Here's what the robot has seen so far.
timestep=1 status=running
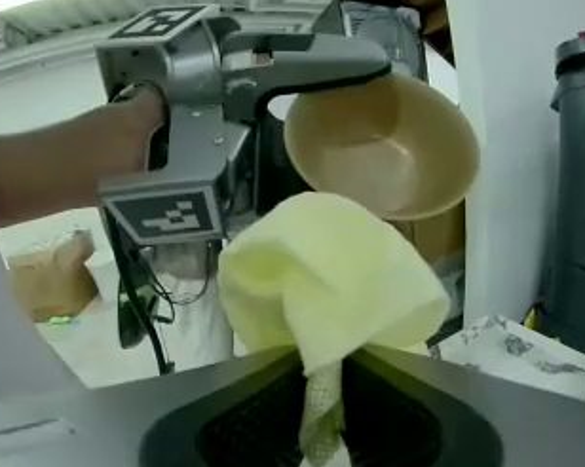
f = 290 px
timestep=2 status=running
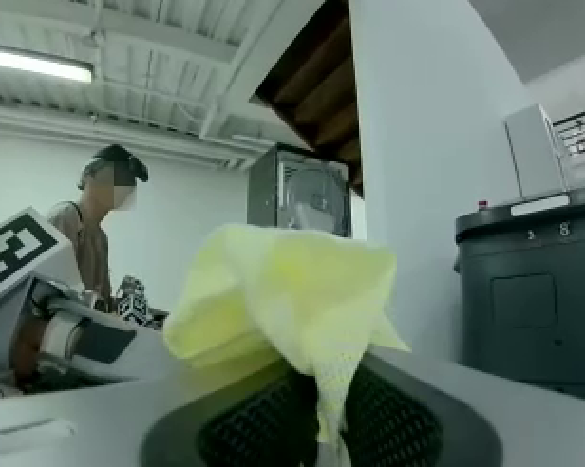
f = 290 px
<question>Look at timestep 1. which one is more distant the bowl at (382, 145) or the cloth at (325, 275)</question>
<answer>bowl</answer>
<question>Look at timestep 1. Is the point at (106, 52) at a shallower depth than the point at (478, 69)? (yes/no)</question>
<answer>yes</answer>
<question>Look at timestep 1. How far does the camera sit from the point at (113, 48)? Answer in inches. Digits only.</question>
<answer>5.8</answer>
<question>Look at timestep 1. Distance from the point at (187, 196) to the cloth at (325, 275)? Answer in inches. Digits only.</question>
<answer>3.0</answer>
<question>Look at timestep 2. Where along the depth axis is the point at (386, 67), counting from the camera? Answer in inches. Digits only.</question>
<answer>38.3</answer>
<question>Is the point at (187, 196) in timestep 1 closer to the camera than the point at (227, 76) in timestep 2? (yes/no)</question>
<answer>yes</answer>
